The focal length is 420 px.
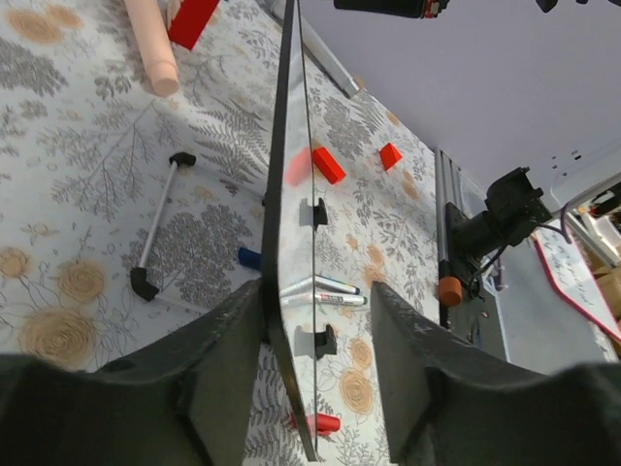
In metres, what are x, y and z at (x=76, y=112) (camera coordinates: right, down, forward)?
(-0.192, -0.099, 0.345)

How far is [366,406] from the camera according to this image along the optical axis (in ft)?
1.198

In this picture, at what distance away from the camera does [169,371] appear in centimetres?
6.9

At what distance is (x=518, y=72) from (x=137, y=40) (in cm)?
69.7

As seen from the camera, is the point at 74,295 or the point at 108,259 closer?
the point at 74,295

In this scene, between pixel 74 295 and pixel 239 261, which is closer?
pixel 74 295

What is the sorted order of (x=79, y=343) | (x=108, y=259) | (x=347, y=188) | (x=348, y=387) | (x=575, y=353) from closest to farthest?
(x=79, y=343) → (x=108, y=259) → (x=348, y=387) → (x=347, y=188) → (x=575, y=353)

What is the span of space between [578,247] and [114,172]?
138.1 cm

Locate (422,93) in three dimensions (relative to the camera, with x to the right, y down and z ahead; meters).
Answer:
(0.232, -0.288, 0.857)

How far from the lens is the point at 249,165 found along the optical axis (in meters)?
0.455

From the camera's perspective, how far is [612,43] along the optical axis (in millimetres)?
736

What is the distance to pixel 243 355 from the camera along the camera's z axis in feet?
0.320

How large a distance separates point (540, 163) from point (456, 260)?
0.182 metres

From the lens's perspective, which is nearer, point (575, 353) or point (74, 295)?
point (74, 295)

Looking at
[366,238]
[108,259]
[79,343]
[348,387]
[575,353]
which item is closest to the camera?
[79,343]

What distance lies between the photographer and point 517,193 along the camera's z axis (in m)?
0.591

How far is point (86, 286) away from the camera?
27.2 centimetres

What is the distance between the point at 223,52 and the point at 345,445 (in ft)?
1.605

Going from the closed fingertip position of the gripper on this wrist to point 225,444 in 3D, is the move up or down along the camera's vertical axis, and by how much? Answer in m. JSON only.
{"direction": "down", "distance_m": 0.023}

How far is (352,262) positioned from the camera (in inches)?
18.72

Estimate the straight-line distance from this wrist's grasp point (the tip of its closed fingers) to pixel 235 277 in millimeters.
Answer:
216

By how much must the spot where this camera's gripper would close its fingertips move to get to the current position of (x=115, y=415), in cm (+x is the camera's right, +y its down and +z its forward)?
(-2.3, 0.0, -10.3)

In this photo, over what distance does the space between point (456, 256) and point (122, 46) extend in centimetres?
51.8

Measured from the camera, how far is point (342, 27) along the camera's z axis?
0.809 m

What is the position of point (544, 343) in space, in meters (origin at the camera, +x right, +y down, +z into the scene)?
(0.399, 0.188, 0.692)

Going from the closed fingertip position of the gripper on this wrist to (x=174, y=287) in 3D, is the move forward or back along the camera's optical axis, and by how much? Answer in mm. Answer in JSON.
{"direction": "forward", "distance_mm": 163}

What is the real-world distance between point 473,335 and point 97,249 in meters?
0.467
